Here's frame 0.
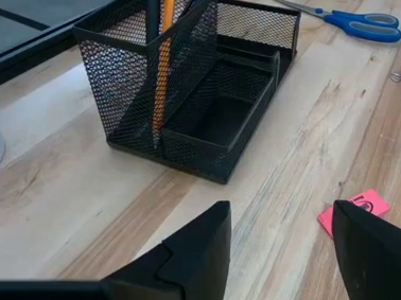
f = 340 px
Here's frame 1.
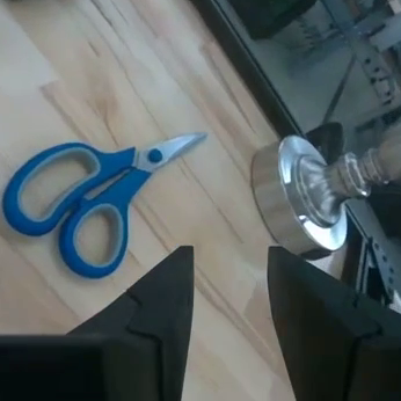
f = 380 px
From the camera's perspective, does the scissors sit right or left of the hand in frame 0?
Right.
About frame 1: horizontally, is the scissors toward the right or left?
Left.
